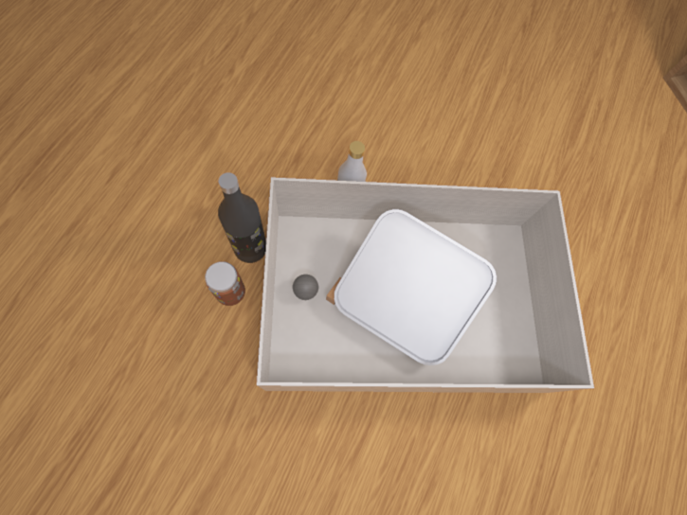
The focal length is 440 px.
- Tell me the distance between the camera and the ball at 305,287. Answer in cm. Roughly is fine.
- 92 centimetres
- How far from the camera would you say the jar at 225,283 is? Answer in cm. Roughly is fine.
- 85 centimetres
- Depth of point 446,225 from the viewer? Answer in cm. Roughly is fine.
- 106 centimetres
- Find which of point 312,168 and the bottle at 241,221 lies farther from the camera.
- point 312,168
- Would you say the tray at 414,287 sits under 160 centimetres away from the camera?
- yes
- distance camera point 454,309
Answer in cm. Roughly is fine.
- 89 centimetres
